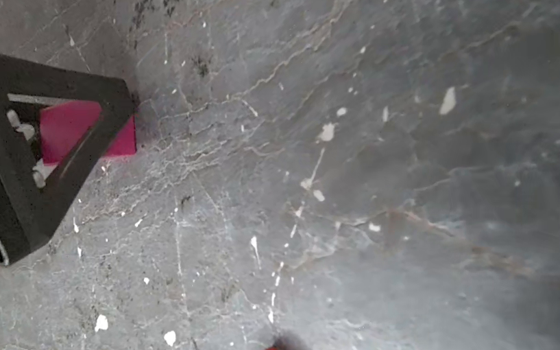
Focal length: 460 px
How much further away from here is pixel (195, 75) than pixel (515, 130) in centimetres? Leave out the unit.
5.7

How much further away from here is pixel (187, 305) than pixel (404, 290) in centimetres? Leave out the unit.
4.7

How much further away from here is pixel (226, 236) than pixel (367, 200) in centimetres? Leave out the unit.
3.0

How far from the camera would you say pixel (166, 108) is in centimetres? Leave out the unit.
20.0

